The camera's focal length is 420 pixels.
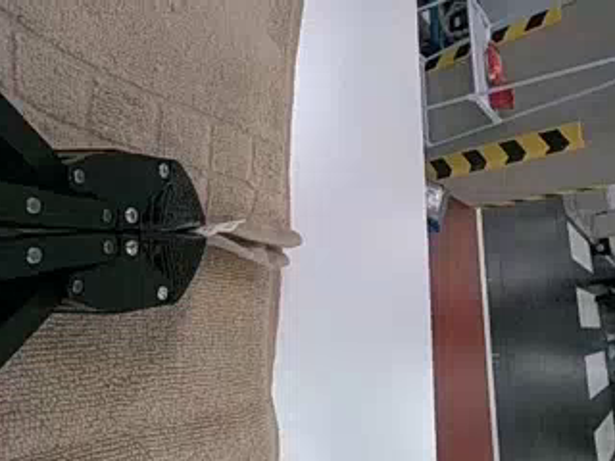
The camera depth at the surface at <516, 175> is 216.3 centimetres.
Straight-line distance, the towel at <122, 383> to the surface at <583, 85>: 215.8 centimetres.
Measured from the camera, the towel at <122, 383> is 18.9 centimetres away.
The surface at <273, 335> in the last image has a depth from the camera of 25.4 centimetres.
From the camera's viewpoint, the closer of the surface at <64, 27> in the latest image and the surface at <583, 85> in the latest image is the surface at <64, 27> in the latest image.
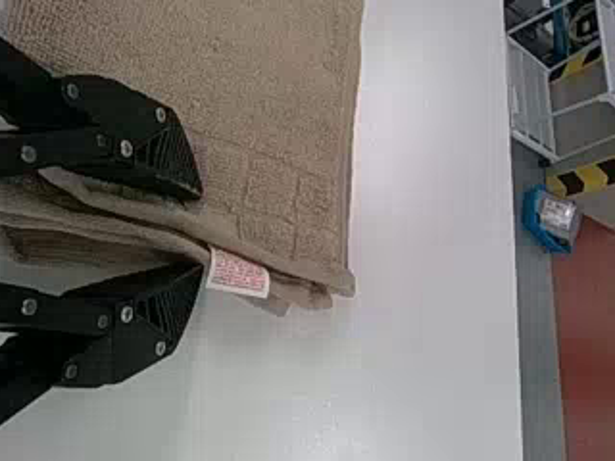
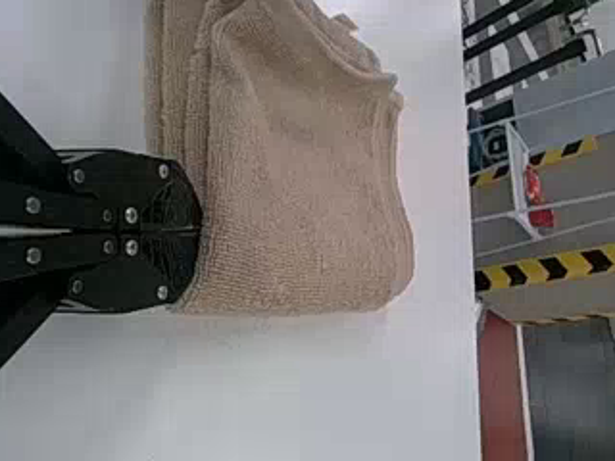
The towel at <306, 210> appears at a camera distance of 25.7 centimetres.
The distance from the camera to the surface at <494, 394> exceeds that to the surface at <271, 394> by 209.6 centimetres.
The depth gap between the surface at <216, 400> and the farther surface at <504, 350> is 237.1 centimetres.
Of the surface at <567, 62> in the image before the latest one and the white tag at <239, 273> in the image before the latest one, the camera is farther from the surface at <567, 62> in the image before the latest one.
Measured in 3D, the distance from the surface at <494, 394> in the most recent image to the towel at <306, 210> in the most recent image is 254.1 centimetres.
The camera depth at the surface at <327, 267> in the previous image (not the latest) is 23.2 centimetres.
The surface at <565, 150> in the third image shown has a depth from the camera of 208.3 centimetres.
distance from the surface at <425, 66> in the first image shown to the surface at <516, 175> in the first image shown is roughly 80.8 centimetres
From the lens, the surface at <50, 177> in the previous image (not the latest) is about 16.7 centimetres away.
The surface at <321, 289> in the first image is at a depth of 30.1 centimetres.
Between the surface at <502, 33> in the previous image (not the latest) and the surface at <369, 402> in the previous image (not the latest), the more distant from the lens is the surface at <502, 33> in the previous image (not the latest).
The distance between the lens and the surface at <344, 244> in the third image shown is 27.3 centimetres.
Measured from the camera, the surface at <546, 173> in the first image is 210.5 centimetres away.
